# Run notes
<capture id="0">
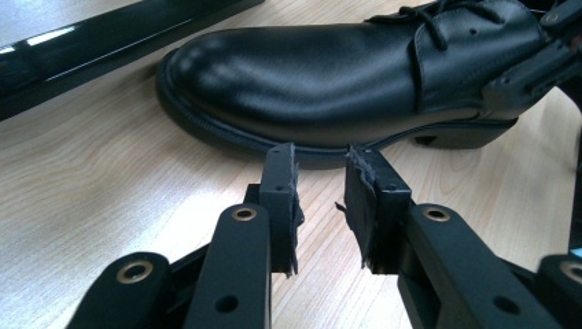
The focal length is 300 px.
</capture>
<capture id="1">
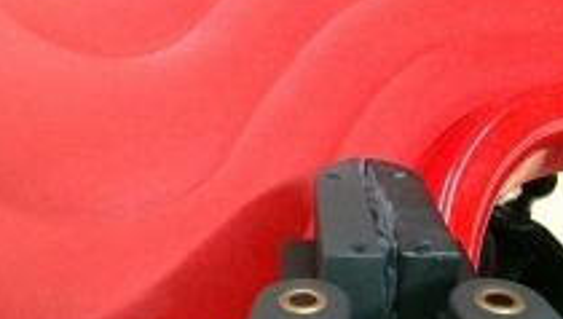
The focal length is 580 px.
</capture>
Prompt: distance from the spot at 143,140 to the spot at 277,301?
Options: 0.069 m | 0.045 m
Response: 0.045 m

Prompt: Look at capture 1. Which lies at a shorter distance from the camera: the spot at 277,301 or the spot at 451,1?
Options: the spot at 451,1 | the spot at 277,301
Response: the spot at 277,301

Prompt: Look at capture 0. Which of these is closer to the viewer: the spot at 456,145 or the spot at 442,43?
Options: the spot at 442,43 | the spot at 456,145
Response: the spot at 442,43

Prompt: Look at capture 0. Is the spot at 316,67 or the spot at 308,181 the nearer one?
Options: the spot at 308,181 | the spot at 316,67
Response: the spot at 316,67

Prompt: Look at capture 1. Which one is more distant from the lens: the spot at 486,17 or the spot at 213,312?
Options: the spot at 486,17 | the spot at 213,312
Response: the spot at 486,17

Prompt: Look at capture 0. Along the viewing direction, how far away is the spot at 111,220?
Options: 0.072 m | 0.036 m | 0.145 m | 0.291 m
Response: 0.145 m

